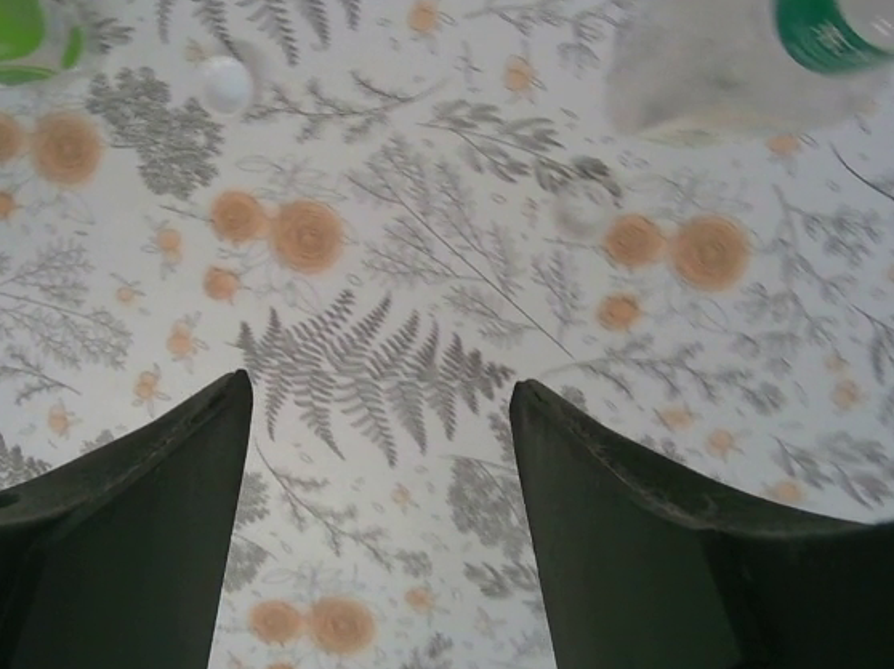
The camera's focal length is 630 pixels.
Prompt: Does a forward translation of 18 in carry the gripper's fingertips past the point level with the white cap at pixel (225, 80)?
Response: yes

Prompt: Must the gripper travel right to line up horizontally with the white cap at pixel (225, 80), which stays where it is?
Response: no

